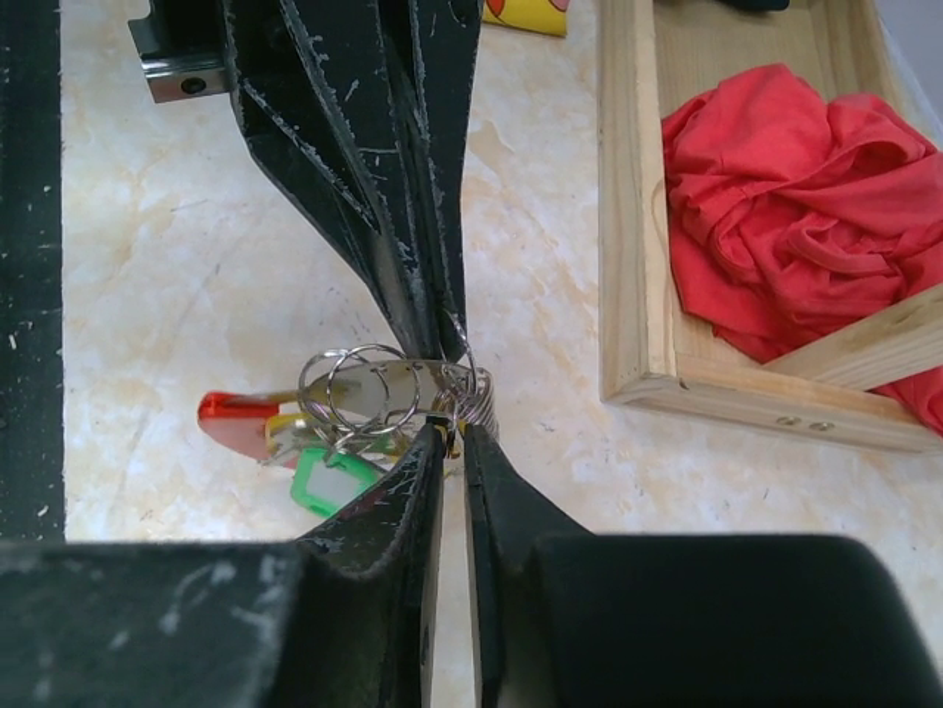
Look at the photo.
### Which thirds line could the green tag at 321,487 reach without crossing the centre of the frame: left or right?
(A) left (B) right
A

### Suppose a sheet of paper hides the photo's right half. Would most of the green tag at 321,487 be hidden?
(A) yes (B) no
B

### Would lifting the red cloth at 806,199 straight up in the picture leave it on the right side of the image?
(A) yes (B) no
A

